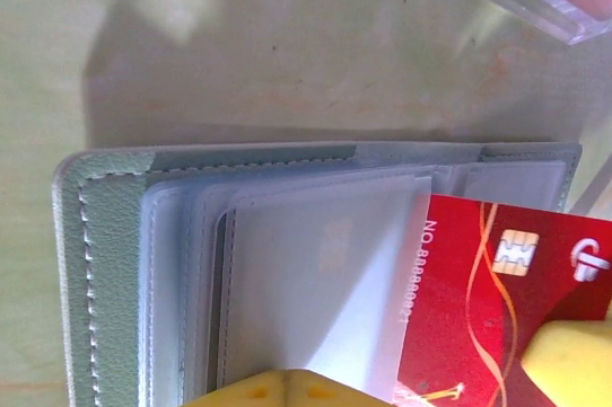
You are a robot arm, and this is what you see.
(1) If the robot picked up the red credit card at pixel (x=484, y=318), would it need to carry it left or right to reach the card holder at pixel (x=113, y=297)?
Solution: left
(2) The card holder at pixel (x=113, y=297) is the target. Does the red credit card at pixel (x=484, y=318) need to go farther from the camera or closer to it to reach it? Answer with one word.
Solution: closer
